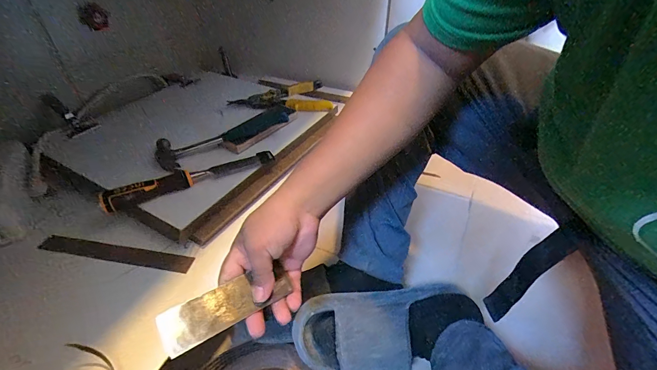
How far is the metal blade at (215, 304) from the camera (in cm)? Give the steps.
Opposite edges: (160, 340), (285, 271)
Actual size ≈ 14.9 cm
Size in pixels = √((285 - 160)² + (340 - 271)²) = 143 px
Focal length ≈ 330 px
Distance from the camera = focal length · actual size / size in pixels = 330 · 14.9 / 143 = 34.4 cm
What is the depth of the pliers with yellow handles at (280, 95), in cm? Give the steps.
Opposite edges: (227, 104), (332, 104)
Actual size ≈ 24.1 cm
Size in pixels = 332 - 227 = 105 px
Distance from the camera = focal length · actual size / size in pixels = 330 · 24.1 / 105 = 75.7 cm
